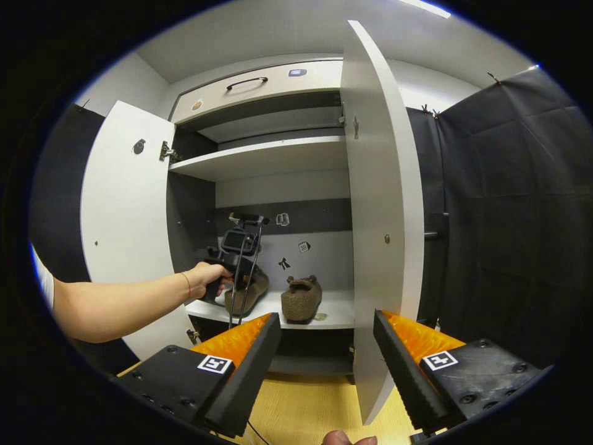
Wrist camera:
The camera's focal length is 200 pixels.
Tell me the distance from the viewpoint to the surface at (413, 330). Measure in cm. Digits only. 8.7
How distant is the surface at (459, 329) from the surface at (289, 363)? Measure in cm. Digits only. 97.9
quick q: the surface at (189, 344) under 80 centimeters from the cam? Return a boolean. True
